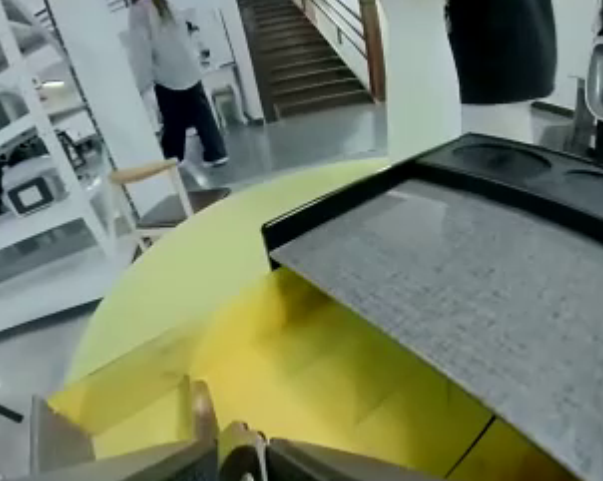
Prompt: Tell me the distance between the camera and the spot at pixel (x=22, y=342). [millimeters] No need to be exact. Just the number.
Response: 1356

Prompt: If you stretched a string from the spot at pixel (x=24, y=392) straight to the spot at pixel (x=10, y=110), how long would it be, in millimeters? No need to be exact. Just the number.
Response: 1474

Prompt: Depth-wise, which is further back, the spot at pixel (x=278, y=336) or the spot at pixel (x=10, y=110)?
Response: spot at pixel (x=10, y=110)

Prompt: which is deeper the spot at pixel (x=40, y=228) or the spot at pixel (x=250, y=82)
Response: spot at pixel (x=250, y=82)

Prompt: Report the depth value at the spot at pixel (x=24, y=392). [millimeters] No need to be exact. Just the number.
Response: 1039

